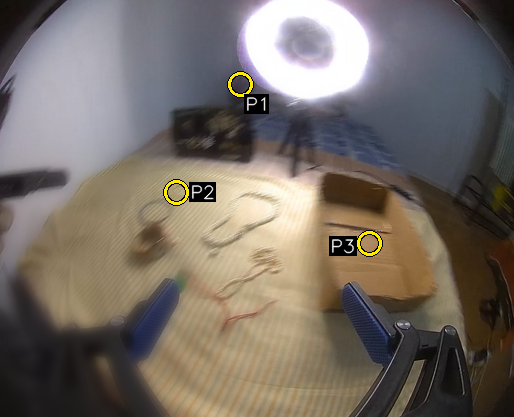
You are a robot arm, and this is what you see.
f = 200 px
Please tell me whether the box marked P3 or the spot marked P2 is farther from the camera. the spot marked P2
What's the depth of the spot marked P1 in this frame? approx. 101.9cm
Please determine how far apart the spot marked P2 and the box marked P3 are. approx. 39.8cm
